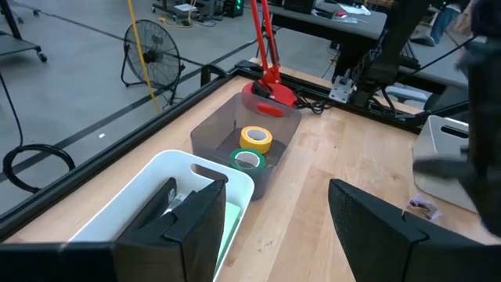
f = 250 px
Along the line the hand is pointing, how far ahead of the fingertips does the yellow roll lie?
37.6 centimeters.
How much lateral travel brings the tool tip in line with the yellow roll?
Left 0.4 centimeters.
Estimate the straight-line distance from the gripper tips to the green tape at <256, 157>.
33.1 centimeters.
